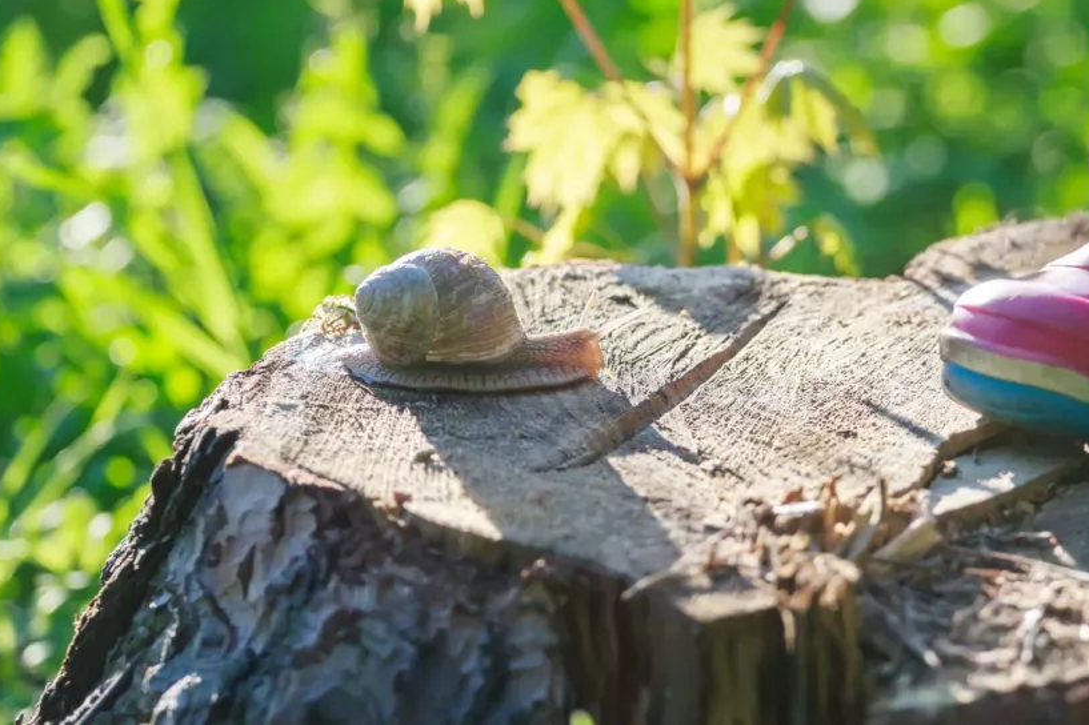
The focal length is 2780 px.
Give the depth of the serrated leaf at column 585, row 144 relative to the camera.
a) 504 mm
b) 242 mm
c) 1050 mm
c
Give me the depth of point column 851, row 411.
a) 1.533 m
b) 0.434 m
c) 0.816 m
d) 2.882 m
c
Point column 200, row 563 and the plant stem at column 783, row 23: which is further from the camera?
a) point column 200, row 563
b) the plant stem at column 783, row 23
b
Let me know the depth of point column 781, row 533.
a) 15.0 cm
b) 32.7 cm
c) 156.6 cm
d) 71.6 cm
d
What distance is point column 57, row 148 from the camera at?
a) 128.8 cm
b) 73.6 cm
a
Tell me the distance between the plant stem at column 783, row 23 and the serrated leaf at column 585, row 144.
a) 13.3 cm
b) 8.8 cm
b
